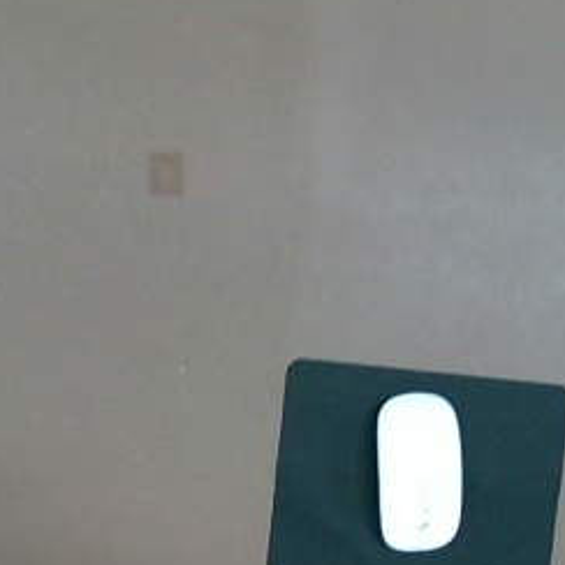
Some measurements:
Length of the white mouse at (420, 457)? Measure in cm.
11.4 cm

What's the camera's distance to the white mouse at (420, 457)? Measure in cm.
64.2 cm

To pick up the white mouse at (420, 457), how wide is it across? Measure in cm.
6.0 cm

